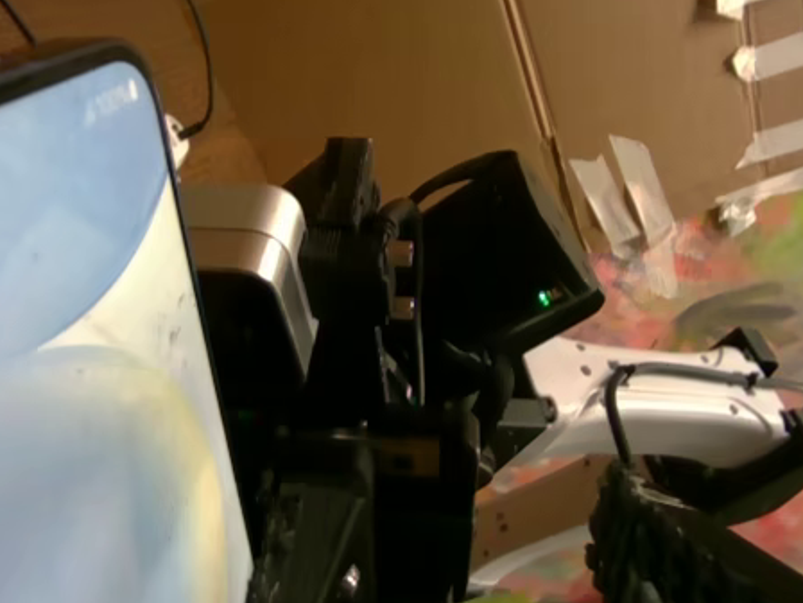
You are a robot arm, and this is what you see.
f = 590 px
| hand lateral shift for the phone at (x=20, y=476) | Left: 3 centimeters |
